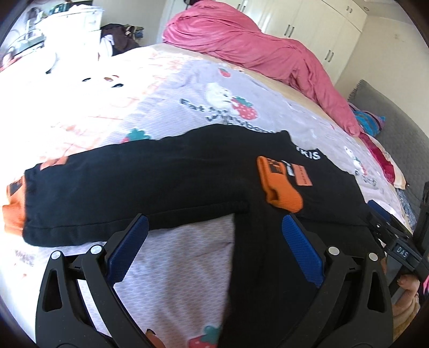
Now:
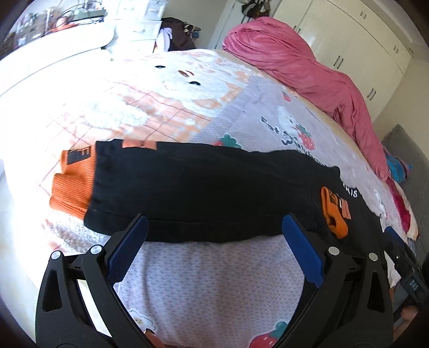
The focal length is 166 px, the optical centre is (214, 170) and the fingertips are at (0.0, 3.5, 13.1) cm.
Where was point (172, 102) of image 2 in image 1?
[91, 112]
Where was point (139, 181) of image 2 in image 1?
[50, 195]
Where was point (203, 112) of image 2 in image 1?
[118, 112]
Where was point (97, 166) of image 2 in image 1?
[27, 191]
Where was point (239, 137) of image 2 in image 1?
[150, 127]
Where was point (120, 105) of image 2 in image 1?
[46, 130]
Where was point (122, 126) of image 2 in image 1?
[46, 149]
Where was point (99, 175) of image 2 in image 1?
[27, 198]
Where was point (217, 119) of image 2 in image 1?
[130, 115]
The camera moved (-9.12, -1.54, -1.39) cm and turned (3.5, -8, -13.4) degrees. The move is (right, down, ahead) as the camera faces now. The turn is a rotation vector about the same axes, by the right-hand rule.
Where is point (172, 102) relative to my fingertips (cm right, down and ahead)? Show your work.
In image 1: (91, 112)
Lens distortion: too large to triangulate
Depth ~ 28.2 cm
Right of the camera ~ -7.7 cm
Down from the camera ~ -12.7 cm
Offset = (right, down, depth) - fingertips = (-7.7, -12.7, 28.2) - (0.0, 3.5, 13.1) = (-7.7, -16.2, 15.1) cm
Is that point where the fingertips would close? no
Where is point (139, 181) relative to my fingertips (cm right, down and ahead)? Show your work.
In image 1: (50, 195)
Lens distortion: too large to triangulate
Depth ~ 14.9 cm
Right of the camera ~ -7.2 cm
Down from the camera ~ 1.0 cm
Offset = (right, down, depth) - fingertips = (-7.2, 1.0, 14.9) - (0.0, 3.5, 13.1) = (-7.2, -2.5, 1.8) cm
Is that point where the fingertips would close? no
